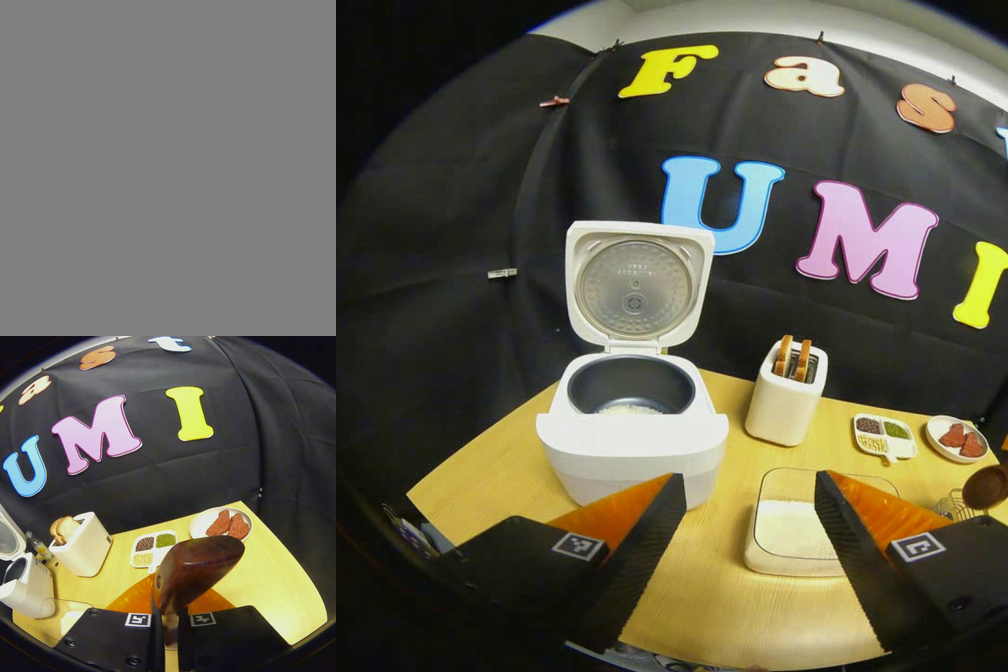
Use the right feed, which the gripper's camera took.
The distance from the camera to the white toaster at [786, 406] comes out to 19.1 inches.
The distance between the lens and the spot at pixel [545, 262] is 35.6 inches.
The distance between the lens and the white rice cooker at [632, 443] is 11.6 inches.
From the lens, the spot at pixel [887, 268] is about 23.2 inches away.
